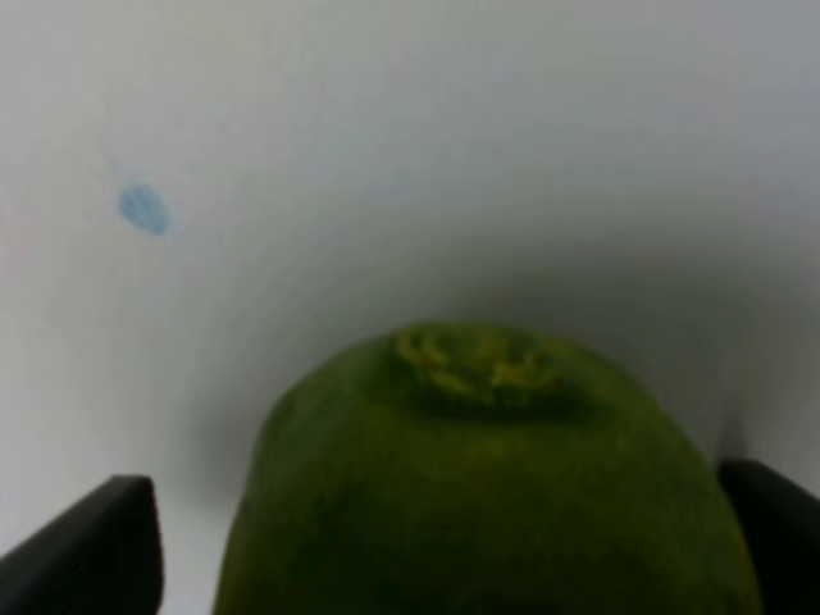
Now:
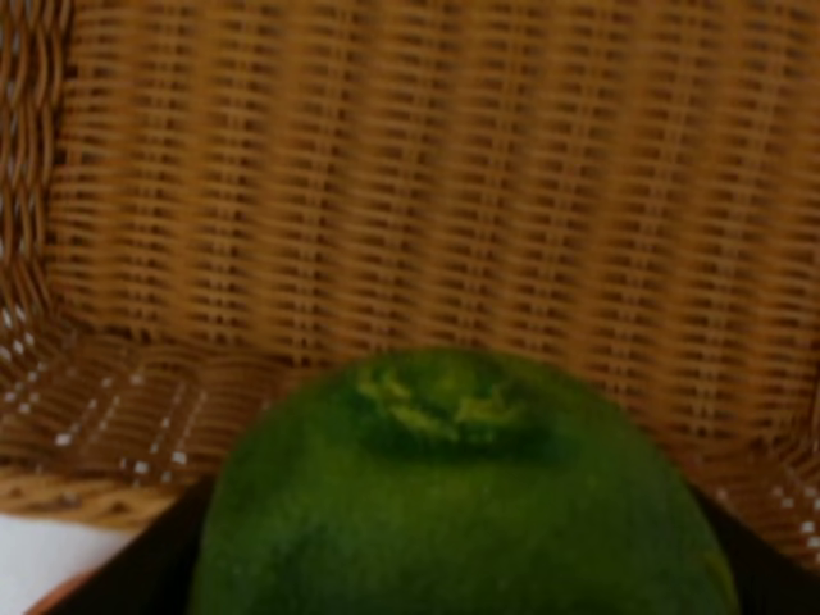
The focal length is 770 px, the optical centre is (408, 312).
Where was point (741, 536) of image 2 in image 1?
on the gripper
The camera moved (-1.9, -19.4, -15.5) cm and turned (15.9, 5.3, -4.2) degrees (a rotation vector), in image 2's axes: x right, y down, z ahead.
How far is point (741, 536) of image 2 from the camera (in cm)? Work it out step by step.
Same point in image 1: it moves with the camera, so can't triangulate
Depth ≈ 11.1 cm
